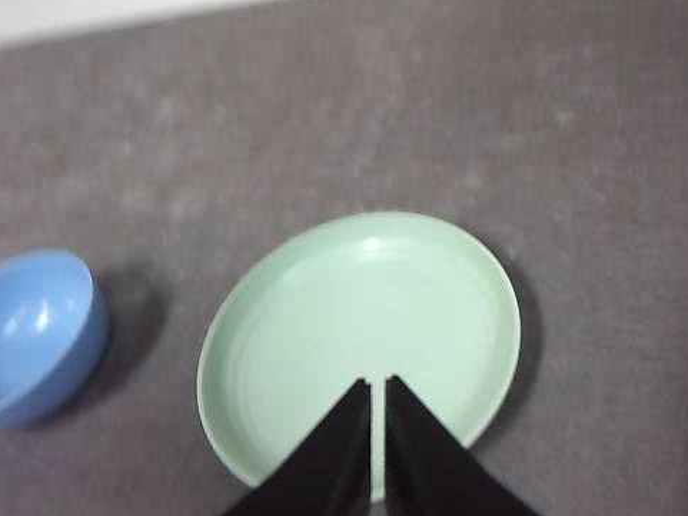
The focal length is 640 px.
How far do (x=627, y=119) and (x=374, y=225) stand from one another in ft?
0.67

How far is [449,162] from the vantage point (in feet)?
1.64

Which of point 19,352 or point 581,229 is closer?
point 581,229

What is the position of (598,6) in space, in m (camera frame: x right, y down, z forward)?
(0.228, -0.226, 0.565)

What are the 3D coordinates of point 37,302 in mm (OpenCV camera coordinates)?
(-234, 34, 511)

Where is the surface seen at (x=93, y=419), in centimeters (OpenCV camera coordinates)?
(-16.8, 10.9, 44.8)

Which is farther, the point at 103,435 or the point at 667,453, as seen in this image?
the point at 103,435

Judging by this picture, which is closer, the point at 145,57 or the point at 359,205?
the point at 359,205

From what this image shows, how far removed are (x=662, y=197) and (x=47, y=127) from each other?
2.104ft

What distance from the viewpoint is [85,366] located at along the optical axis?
44.0cm

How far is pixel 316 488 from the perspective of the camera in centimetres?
8.3

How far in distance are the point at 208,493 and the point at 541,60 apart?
425 millimetres

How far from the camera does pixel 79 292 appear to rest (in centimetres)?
48.4

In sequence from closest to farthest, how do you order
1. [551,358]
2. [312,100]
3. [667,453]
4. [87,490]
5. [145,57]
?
[667,453]
[551,358]
[87,490]
[312,100]
[145,57]

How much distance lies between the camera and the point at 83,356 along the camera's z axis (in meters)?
0.43

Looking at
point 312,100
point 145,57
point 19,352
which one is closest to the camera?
point 19,352

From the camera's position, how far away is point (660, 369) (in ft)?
1.12

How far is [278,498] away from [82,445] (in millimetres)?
402

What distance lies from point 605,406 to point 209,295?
288 mm

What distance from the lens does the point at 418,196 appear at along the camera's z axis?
19.13 inches

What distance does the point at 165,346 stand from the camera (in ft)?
1.54

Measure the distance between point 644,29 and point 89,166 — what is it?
0.53 metres

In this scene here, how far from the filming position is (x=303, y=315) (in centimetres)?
44.1
